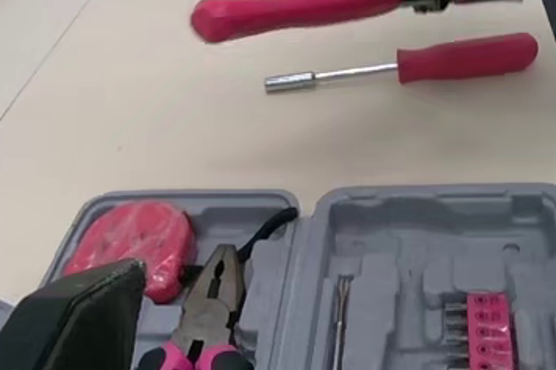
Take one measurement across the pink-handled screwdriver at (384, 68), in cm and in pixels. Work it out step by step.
Actual size ≈ 17.2 cm
Endpoints: (264, 84), (537, 50)
Apparent size = √((537 - 264)² + (84 - 50)²) = 275 px
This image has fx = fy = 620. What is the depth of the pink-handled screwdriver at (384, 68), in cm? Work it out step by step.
Depth = focal length × actual size / apparent size = 620 × 17.2 / 275 = 38.8 cm
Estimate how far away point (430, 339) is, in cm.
24.7
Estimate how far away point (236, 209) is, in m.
0.310
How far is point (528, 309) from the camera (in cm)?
24.3
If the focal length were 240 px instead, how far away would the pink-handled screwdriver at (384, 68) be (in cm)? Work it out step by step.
Depth = focal length × actual size / apparent size = 240 × 17.2 / 275 = 15.0 cm
